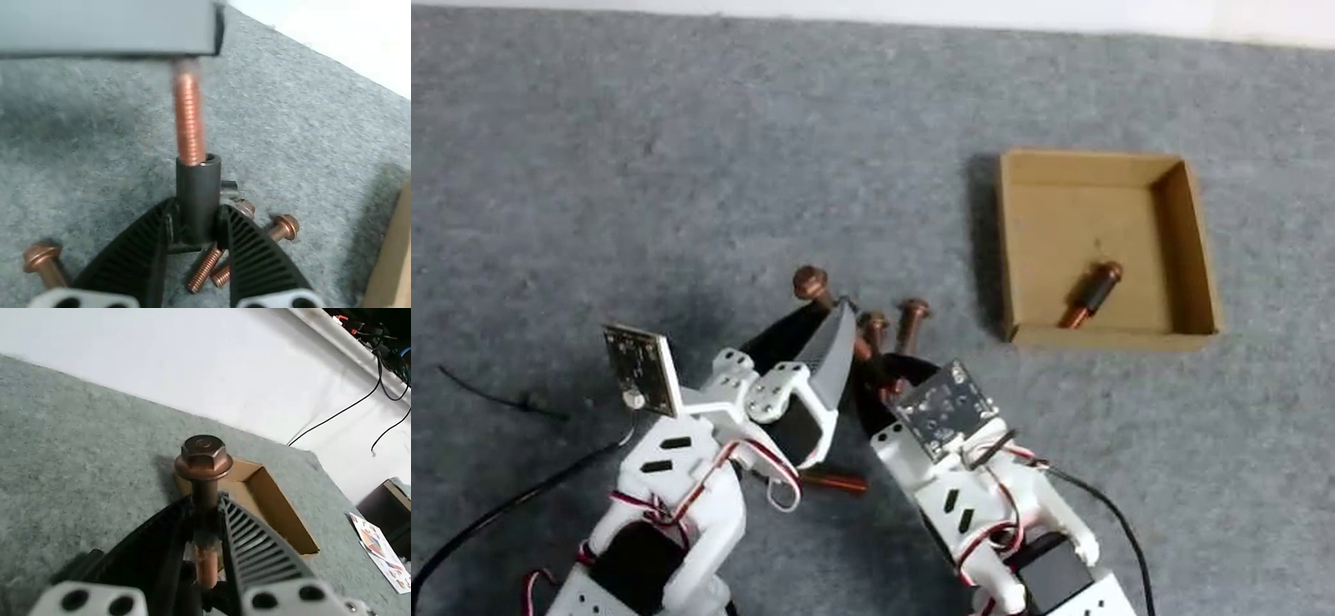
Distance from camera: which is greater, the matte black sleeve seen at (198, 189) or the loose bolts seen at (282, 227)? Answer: the loose bolts
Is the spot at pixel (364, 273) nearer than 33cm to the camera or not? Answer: yep
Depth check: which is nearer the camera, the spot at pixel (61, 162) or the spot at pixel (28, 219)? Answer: the spot at pixel (28, 219)
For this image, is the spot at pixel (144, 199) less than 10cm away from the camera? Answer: nope
